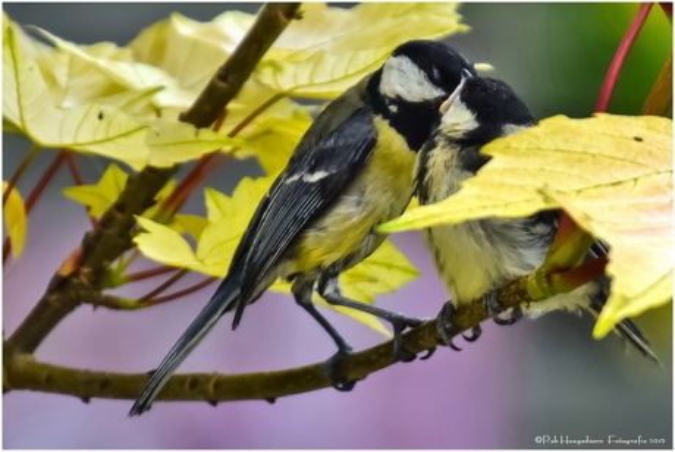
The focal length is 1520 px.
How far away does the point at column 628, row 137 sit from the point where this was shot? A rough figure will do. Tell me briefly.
Somewhere near 28cm.

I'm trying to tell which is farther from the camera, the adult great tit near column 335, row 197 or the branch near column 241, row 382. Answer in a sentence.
I'd go with the adult great tit.

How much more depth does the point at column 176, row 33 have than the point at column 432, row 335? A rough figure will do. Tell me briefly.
Estimated 6cm.

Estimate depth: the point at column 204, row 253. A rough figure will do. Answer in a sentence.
It's about 38cm away.

